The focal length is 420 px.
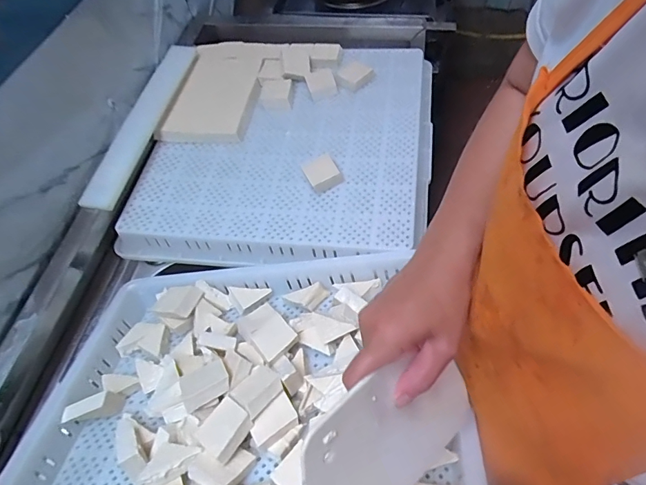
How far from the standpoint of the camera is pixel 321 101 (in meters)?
0.738

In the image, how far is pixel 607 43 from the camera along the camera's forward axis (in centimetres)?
20.4

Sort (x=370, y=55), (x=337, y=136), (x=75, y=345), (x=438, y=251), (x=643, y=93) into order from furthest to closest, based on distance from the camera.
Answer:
1. (x=370, y=55)
2. (x=337, y=136)
3. (x=75, y=345)
4. (x=438, y=251)
5. (x=643, y=93)

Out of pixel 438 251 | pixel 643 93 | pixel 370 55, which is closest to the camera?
pixel 643 93

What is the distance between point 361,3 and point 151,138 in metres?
0.552

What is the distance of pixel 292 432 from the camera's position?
459 mm

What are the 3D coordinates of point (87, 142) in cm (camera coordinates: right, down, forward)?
(-33.3, -14.3, 63.6)

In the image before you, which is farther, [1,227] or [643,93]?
[1,227]

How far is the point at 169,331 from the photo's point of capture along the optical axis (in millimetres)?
601

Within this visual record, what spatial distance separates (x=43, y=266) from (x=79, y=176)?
13.3cm

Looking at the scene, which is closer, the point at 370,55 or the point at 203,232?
the point at 203,232

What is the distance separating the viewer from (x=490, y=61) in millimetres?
1628

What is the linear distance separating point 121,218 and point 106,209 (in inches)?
0.86

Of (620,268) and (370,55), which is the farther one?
(370,55)

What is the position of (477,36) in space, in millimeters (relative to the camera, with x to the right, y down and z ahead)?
(618, -819, 1625)

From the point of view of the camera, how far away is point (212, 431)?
45.3cm

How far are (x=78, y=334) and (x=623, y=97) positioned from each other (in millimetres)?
675

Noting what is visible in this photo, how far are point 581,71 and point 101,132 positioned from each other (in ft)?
2.129

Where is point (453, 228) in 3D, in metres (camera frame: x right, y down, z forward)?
(0.107, -0.012, 0.335)

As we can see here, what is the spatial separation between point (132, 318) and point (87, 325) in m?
0.058

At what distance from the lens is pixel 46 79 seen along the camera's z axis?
55.6 centimetres

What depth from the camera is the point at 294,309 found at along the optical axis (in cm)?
59.2

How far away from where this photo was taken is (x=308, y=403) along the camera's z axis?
1.542 feet
